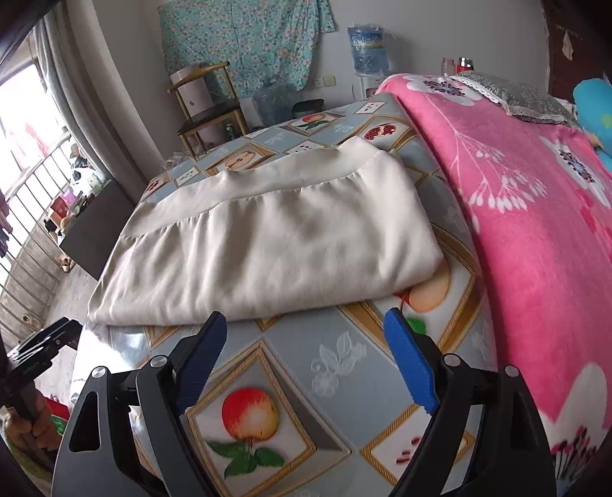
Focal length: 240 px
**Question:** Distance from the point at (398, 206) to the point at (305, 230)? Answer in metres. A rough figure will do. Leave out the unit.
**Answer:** 0.10

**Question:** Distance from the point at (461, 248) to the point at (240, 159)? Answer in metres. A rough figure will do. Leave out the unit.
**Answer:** 0.44

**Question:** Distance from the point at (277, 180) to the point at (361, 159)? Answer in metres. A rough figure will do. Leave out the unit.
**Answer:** 0.12

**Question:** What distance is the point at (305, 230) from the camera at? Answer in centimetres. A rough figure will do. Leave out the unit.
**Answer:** 24

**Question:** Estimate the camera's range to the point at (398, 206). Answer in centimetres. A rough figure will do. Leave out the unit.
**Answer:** 22

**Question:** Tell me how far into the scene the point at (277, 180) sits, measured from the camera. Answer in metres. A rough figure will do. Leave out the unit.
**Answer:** 0.31

